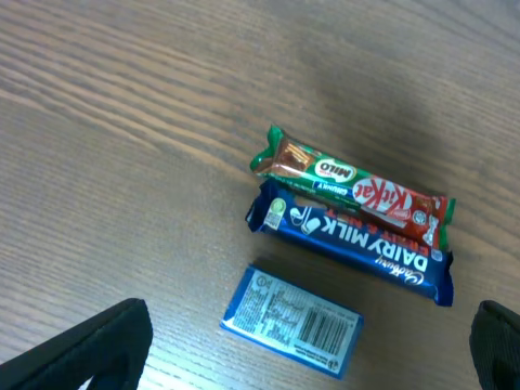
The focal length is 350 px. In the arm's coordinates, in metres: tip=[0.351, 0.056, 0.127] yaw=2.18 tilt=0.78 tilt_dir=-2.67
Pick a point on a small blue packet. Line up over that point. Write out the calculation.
Small blue packet: at (282, 317)
Going straight down, the gripper lands at: (278, 313)
Gap right in the picture: about 0.002 m
Gap up in the picture: about -0.003 m
Picture right, in the arm's axes = (cos(yaw), sin(yaw)) = (cos(2.18), sin(2.18)) = (-0.572, 0.820)
Picture up, in the arm's axes = (-sin(yaw), cos(yaw)) = (-0.820, -0.572)
Move = gap right * picture right + gap up * picture up = 0.002 * (-0.572, 0.820) + (-0.003) * (-0.820, -0.572) = (0.001, 0.003) m
Target = tip + move = (0.351, 0.056) + (0.001, 0.003) = (0.352, 0.059) m
Distance to move = sqrt(0.001^2 + 0.003^2) = 0.003 m
Lined up already (within 0.02 m)? 0.003 < 0.02, so yes
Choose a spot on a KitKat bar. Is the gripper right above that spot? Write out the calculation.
KitKat bar: at (412, 212)
Going straight down, the gripper lands at: (278, 313)
Gap right in the picture: about 0.085 m
Gap up in the picture: about 0.064 m
Picture right, in the arm's axes = (cos(yaw), sin(yaw)) = (cos(2.18), sin(2.18)) = (-0.572, 0.820)
Picture up, in the arm's axes = (-sin(yaw), cos(yaw)) = (-0.820, -0.572)
Move = gap right * picture right + gap up * picture up = 0.085 * (-0.572, 0.820) + 0.064 * (-0.820, -0.572) = (-0.101, 0.033) m
Target = tip + move = (0.351, 0.056) + (-0.101, 0.033) = (0.250, 0.089) m
Distance to move = sqrt((-0.101)^2 + 0.033^2) = 0.106 m
Lined up (within 0.02 m)? 0.106 >= 0.02, so no
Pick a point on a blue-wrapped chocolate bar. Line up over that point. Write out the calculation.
Blue-wrapped chocolate bar: at (350, 239)
Going straight down, the gripper lands at: (278, 313)
Gap right in the picture: about 0.044 m
Gap up in the picture: about 0.045 m
Picture right, in the arm's axes = (cos(yaw), sin(yaw)) = (cos(2.18), sin(2.18)) = (-0.572, 0.820)
Picture up, in the arm's axes = (-sin(yaw), cos(yaw)) = (-0.820, -0.572)
Move = gap right * picture right + gap up * picture up = 0.044 * (-0.572, 0.820) + 0.045 * (-0.820, -0.572) = (-0.062, 0.010) m
Target = tip + move = (0.351, 0.056) + (-0.062, 0.010) = (0.289, 0.066) m
Distance to move = sqrt((-0.062)^2 + 0.010^2) = 0.063 m
Lined up already (within 0.02 m)? 0.063 >= 0.02, so no
